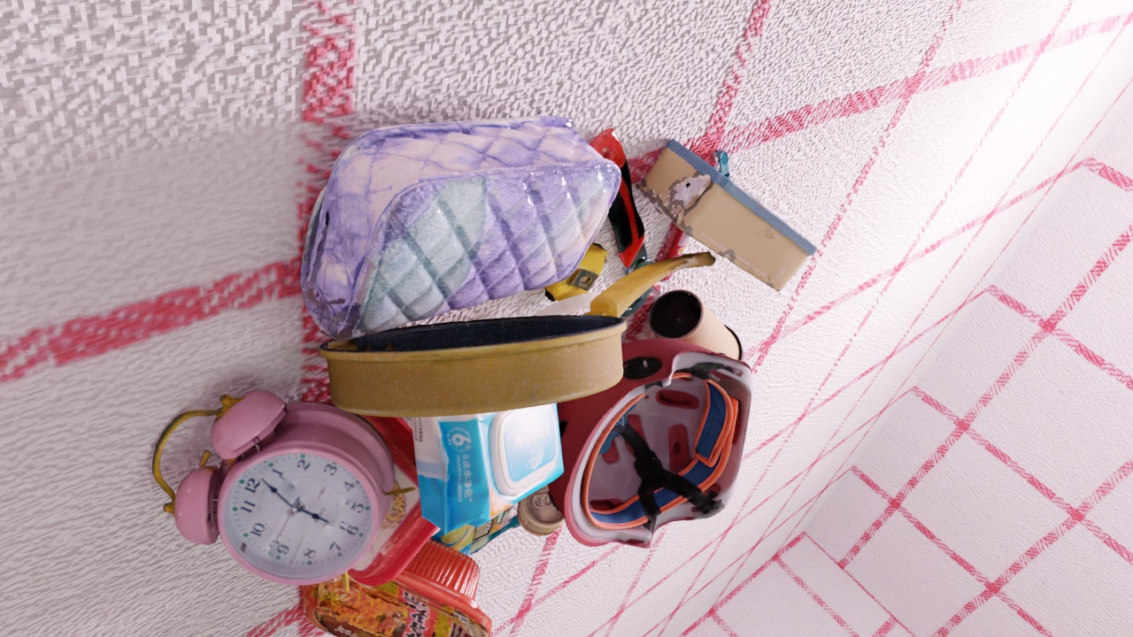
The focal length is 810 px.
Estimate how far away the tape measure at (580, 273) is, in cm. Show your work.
Endpoints: (552, 300), (605, 249)
Real size ≈ 6.4 cm
Apparent size = √((605 - 552)² + (300 - 249)²) = 74 px
Distance from the camera = focal length · real size / apparent size = 810 · 6.4 / 74 = 70.1 cm
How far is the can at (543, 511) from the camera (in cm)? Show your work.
Endpoints: (528, 495), (549, 534)
Real size ≈ 5.1 cm
Apparent size = √((549 - 528)² + (534 - 495)²) = 44 px
Distance from the camera = focal length · real size / apparent size = 810 · 5.1 / 44 = 93.9 cm
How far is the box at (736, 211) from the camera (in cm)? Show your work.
Endpoints: (652, 164), (795, 274)
Real size ≈ 16.0 cm
Apparent size = √((795 - 652)² + (274 - 164)²) = 180 px
Distance from the camera = focal length · real size / apparent size = 810 · 16.0 / 180 = 72.0 cm
